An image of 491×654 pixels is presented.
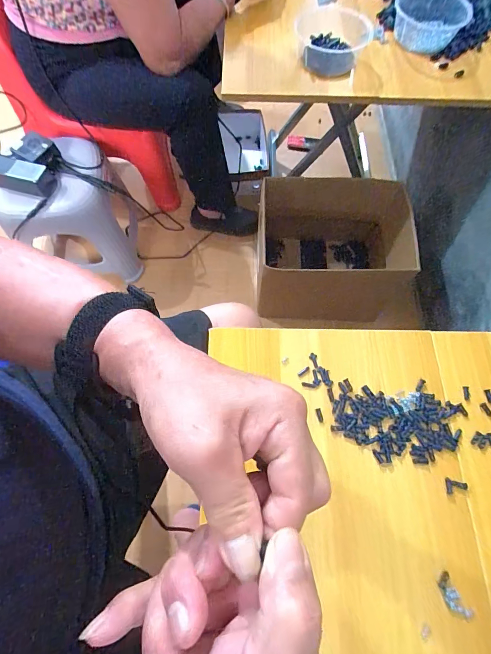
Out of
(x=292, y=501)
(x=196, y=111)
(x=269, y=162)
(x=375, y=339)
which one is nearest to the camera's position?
(x=292, y=501)

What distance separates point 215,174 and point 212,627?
109.9cm

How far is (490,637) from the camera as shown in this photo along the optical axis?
33.1cm

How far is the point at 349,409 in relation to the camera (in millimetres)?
414

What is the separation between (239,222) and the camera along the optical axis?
114.1 centimetres

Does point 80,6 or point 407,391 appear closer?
point 407,391

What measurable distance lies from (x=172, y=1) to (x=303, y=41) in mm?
272

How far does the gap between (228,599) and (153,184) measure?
3.783 feet

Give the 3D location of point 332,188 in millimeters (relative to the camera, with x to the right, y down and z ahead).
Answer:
(235, -373, 912)

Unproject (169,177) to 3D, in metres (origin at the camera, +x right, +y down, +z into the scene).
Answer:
(-0.242, -0.478, 1.079)

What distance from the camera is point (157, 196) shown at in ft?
3.749

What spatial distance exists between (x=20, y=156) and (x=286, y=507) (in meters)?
0.996

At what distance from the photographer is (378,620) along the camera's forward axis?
1.119 ft

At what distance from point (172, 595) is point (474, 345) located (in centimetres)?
45.2

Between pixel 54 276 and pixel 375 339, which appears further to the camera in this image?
pixel 375 339

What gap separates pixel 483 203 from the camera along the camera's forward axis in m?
0.771

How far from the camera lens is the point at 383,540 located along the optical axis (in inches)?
14.27

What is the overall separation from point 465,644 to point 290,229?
3.155 ft

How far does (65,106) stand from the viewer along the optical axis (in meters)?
0.898

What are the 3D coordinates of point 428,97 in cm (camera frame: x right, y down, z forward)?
(34.3, -42.9, 63.4)

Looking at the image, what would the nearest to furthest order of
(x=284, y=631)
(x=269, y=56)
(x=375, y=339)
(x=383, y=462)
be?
(x=284, y=631)
(x=383, y=462)
(x=375, y=339)
(x=269, y=56)

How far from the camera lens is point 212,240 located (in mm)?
1136
